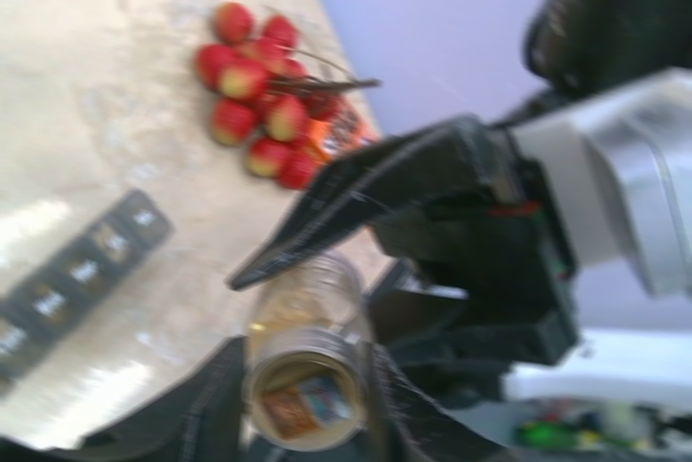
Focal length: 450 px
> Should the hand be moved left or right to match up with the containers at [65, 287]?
Left.
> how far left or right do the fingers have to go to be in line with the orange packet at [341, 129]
Right by 23 mm.
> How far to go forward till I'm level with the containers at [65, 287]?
Approximately 95 mm.
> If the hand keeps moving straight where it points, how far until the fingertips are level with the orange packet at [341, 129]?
Approximately 389 mm.
